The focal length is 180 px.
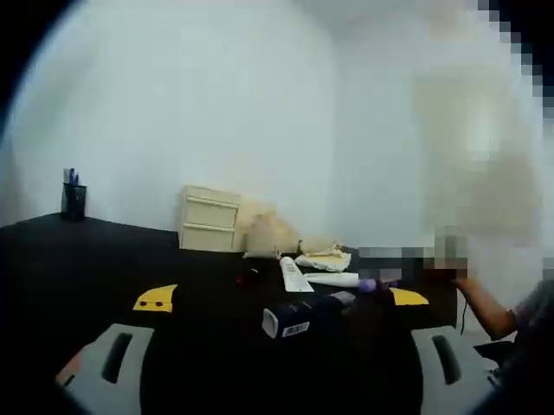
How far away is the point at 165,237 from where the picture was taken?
43.2cm

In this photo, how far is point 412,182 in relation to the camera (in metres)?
0.61

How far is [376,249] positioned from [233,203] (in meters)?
0.63

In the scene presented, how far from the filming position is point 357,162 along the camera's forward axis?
838mm

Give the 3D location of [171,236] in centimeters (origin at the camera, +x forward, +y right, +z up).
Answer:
(46.0, -31.4, -8.1)

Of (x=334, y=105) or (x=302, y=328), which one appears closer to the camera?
(x=302, y=328)

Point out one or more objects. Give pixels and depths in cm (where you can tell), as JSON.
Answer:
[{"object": "forearm", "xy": [485, 307]}, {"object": "white frilly cloth", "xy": [325, 258], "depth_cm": 44.3}, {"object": "beige cloth bag", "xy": [268, 233], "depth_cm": 44.1}, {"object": "black pen holder", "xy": [73, 201]}, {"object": "black table", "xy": [86, 259]}]

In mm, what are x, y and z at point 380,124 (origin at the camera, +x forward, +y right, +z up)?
(738, 486, 407)

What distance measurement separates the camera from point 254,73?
2.145ft

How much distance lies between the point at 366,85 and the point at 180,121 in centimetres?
96.6

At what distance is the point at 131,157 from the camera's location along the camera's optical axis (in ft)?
1.39

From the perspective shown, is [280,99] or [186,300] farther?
[280,99]

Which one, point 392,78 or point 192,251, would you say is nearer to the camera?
point 192,251

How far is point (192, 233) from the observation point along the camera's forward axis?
1.253 ft

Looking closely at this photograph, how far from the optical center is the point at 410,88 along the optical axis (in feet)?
1.89

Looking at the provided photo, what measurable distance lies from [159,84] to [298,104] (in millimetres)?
646

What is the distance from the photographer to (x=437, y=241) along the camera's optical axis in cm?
49.6

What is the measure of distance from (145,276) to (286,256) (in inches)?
14.96
